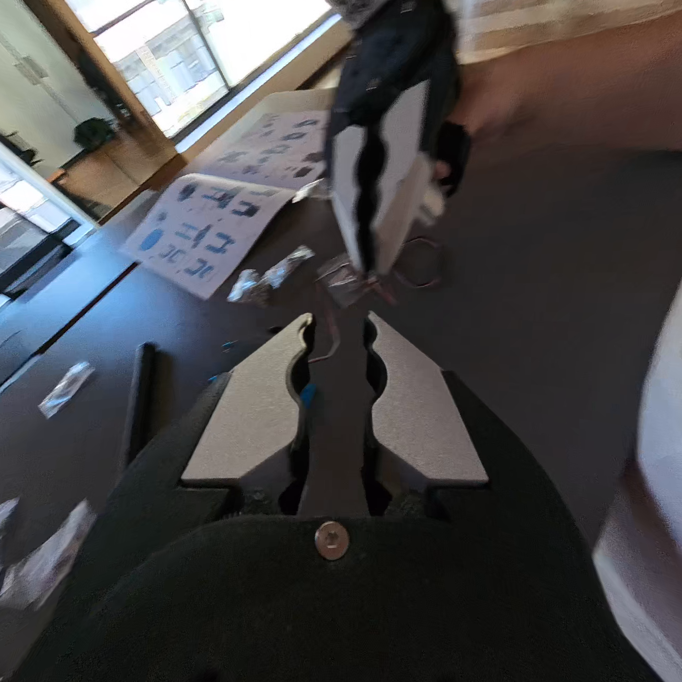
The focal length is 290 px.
nearer item, the spot at x=416, y=397 vs the spot at x=450, y=486: the spot at x=450, y=486
deeper object, the spot at x=386, y=312 vs the spot at x=632, y=516: the spot at x=386, y=312
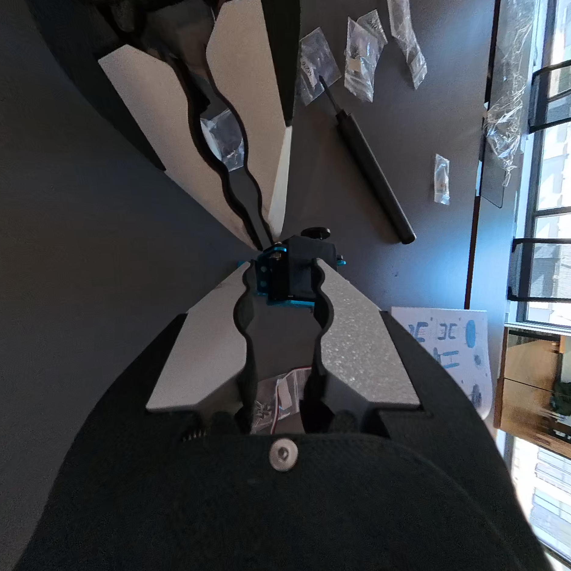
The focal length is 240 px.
nearer item, the spot at x=430, y=508 vs the spot at x=94, y=379: the spot at x=430, y=508
deeper object, the spot at x=68, y=122 vs the spot at x=243, y=340: the spot at x=68, y=122
